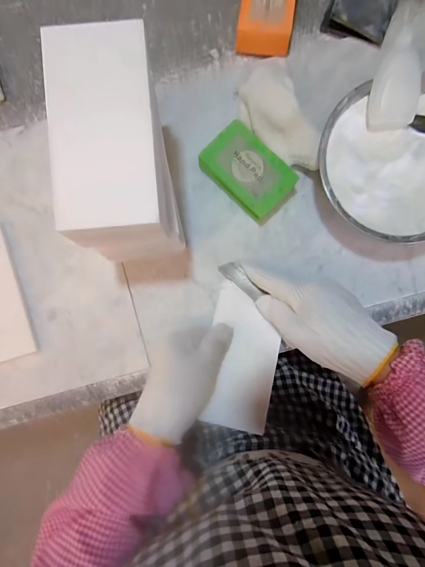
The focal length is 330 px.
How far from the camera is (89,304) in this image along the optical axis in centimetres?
36.9

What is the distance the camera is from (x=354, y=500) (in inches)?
8.00

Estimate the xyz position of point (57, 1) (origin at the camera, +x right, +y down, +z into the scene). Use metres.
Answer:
(-0.189, -0.340, 0.426)

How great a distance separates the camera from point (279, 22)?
0.388 metres

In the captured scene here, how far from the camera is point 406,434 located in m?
0.249

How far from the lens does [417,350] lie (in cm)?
26.1

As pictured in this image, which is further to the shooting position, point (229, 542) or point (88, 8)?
point (88, 8)

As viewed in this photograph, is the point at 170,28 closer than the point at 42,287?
No

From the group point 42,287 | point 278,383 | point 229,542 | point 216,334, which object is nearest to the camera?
point 229,542

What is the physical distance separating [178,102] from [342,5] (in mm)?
215

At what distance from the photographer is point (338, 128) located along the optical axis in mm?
344

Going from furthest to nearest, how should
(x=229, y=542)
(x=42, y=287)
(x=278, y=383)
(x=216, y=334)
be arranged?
(x=278, y=383) → (x=42, y=287) → (x=216, y=334) → (x=229, y=542)

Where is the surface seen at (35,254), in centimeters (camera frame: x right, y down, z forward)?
(-19.9, -3.1, 37.1)

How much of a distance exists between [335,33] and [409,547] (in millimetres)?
501

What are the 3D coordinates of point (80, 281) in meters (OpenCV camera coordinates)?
(-0.148, -0.001, 0.371)

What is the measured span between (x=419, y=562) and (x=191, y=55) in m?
0.502

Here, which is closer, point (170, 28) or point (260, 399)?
point (260, 399)

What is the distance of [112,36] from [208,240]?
194 millimetres

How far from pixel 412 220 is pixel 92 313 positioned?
1.158ft

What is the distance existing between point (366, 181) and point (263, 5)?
23.1 cm

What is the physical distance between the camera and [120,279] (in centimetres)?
37.3

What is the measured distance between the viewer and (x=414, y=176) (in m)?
0.348

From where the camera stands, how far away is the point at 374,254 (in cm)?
38.3
